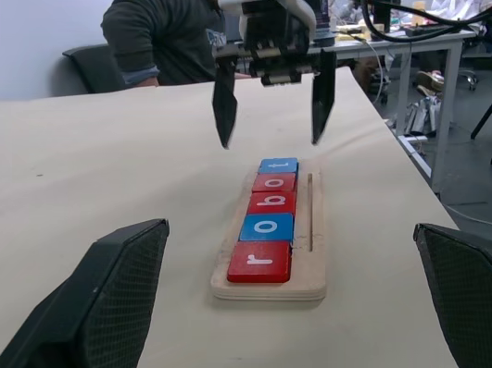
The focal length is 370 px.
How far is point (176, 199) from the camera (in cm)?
29.6
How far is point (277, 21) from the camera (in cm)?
26.4
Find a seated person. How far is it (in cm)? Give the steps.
Position in the image: (164, 34)
Endpoints: (104, 36), (207, 36)
Apparent size = 207 - 104 = 103 px
True size ≈ 29.8 cm
Distance = focal length × true size / apparent size = 370 × 29.8 / 103 = 107.0 cm
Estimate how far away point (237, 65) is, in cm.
29.7
